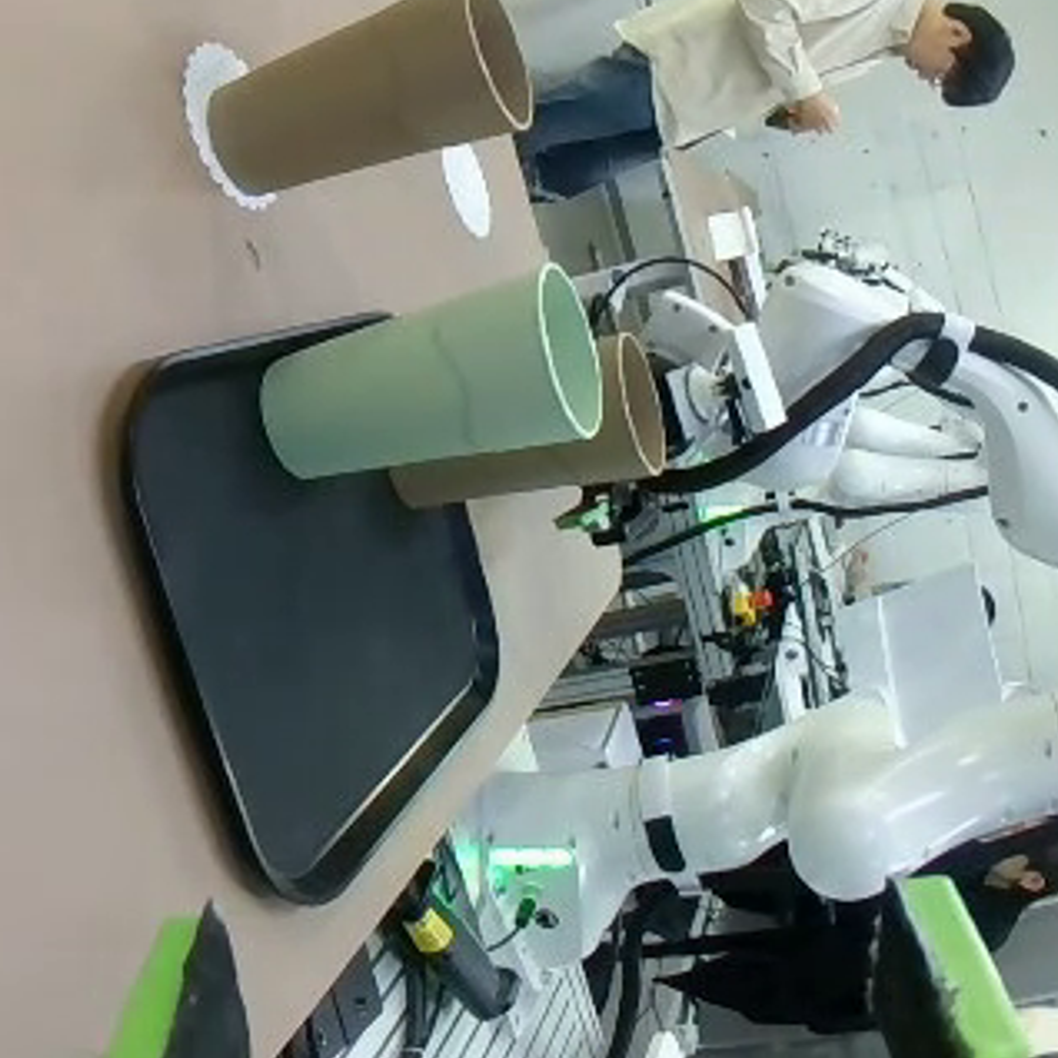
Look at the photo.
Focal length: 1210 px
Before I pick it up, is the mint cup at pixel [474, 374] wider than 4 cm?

Yep

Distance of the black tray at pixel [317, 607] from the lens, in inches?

24.4 in from the camera.

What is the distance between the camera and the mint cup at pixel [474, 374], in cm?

55.3 cm.

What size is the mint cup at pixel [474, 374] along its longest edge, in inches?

Around 6.7 in, longest side.

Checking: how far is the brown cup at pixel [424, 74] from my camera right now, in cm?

Close to 55.9 cm.

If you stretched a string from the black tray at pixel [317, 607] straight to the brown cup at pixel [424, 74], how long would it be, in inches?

I'd say 10.8 in.

